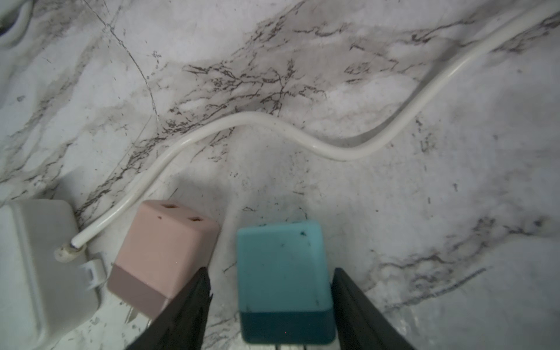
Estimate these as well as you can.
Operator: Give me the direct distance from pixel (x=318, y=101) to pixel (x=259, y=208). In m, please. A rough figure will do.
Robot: 0.07
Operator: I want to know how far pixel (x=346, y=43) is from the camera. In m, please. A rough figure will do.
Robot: 0.12
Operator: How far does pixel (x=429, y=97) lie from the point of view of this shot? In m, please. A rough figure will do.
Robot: 0.10
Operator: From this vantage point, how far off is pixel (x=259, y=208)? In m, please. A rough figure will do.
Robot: 0.12
